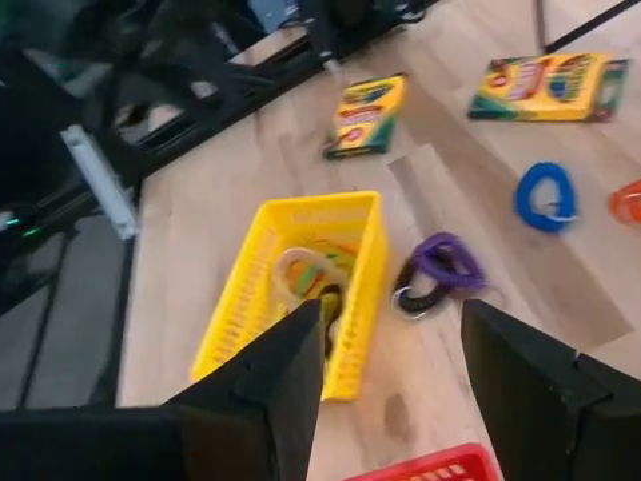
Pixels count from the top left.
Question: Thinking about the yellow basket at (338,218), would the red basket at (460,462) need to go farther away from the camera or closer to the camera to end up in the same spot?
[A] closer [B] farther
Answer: [B] farther

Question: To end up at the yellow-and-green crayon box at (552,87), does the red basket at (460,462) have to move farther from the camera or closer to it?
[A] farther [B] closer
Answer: [A] farther

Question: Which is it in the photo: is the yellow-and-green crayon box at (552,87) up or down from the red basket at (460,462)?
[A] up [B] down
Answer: [A] up

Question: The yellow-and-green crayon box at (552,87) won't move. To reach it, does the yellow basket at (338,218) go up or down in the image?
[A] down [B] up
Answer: [B] up

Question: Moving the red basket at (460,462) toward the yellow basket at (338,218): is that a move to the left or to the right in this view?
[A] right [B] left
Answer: [B] left

